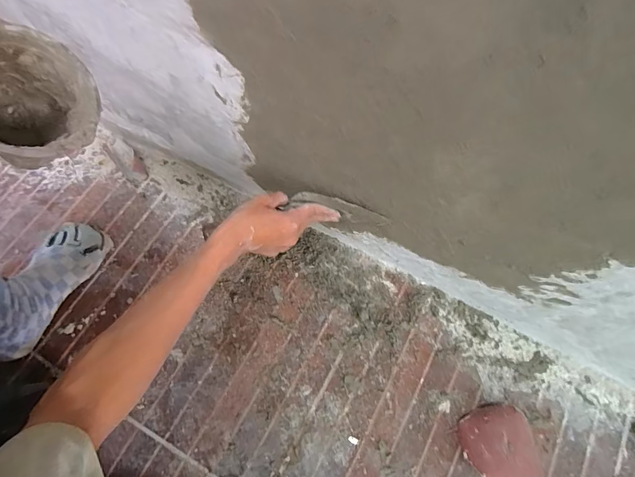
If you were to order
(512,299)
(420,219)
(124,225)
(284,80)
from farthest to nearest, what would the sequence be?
1. (124,225)
2. (512,299)
3. (420,219)
4. (284,80)

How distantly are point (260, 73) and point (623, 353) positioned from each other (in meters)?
0.56

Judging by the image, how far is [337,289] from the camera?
21.87 inches

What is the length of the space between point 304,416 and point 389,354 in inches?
5.97

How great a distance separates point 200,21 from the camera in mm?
337

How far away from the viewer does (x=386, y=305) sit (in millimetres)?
549

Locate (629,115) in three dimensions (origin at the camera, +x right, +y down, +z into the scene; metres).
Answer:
(0.197, -0.077, 0.230)

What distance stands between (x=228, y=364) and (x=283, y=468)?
0.519 feet

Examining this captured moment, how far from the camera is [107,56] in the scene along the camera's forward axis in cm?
45.9

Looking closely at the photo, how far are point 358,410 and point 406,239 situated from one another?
9.88 inches

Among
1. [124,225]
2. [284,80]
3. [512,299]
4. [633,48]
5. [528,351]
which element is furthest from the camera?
[124,225]

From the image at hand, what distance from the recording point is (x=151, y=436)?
0.47 metres

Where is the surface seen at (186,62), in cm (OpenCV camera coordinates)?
(-14.8, -19.7, 39.9)

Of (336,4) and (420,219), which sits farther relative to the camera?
(420,219)

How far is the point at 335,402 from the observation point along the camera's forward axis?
0.49m

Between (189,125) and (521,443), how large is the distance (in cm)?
63.0

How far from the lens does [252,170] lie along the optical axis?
0.53 meters

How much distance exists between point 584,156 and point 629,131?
0.03 metres

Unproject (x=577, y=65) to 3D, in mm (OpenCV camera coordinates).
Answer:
(158, -104, 221)

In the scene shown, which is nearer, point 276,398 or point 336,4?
point 336,4

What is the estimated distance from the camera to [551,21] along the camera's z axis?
8.18 inches

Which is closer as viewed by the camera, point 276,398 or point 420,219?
point 420,219

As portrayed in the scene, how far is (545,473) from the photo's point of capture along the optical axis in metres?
0.46
